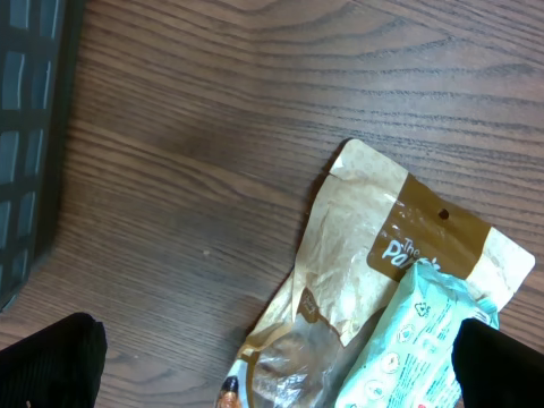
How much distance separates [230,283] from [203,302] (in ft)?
0.083

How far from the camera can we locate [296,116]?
236 millimetres

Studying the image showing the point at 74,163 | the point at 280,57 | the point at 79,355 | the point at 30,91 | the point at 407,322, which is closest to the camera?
the point at 79,355

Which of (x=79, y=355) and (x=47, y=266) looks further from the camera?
(x=47, y=266)

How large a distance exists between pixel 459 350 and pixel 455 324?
0.470ft

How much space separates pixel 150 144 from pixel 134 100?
0.098 feet

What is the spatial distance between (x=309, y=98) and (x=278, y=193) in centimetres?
6.5

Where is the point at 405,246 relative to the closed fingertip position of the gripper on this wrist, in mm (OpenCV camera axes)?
(80, -8, 125)

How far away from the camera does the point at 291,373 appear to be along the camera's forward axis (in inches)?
9.23

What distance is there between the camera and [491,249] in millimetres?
239

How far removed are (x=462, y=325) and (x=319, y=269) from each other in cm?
13.6

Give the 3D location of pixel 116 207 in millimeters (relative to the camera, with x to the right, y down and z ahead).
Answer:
(-108, 3, 256)

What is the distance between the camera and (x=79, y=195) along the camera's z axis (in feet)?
0.839

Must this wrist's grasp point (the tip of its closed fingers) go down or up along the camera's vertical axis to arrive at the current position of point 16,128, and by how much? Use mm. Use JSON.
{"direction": "up", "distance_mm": 70}

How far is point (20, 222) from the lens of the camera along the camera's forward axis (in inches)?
8.01

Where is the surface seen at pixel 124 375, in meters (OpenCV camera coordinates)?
(-0.116, 0.135, 0.287)

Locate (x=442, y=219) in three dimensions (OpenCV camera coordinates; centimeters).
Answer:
(10.8, 1.0, 23.1)

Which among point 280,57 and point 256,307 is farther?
point 256,307

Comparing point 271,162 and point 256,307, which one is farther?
point 256,307

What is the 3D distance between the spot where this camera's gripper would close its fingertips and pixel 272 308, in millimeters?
171

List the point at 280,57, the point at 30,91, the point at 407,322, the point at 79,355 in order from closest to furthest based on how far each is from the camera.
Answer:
the point at 79,355 → the point at 30,91 → the point at 407,322 → the point at 280,57

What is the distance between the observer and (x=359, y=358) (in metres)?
0.216

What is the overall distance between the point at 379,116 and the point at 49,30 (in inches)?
7.44

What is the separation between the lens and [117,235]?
0.261m

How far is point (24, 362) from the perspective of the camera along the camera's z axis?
0.070 metres

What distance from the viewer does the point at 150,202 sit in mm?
254

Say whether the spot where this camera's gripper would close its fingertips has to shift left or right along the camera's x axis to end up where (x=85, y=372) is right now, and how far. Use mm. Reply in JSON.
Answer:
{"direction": "left", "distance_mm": 47}
